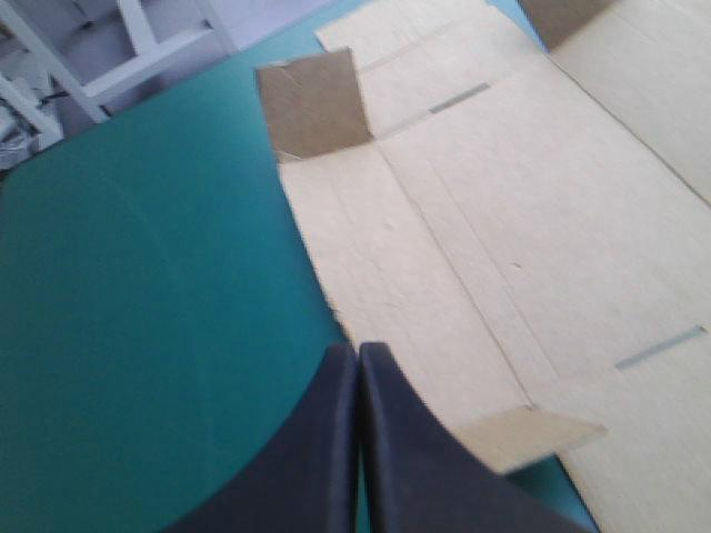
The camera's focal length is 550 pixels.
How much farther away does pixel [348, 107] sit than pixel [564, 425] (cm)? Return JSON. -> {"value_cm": 18.6}
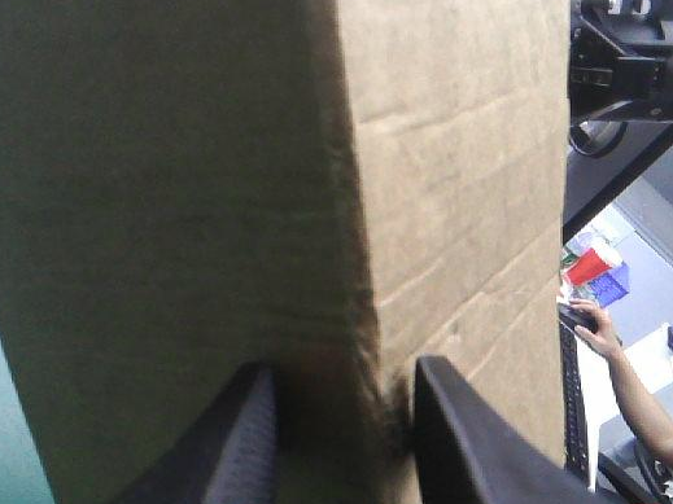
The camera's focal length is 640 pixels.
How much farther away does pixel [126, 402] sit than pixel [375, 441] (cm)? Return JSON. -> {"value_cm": 3.1}
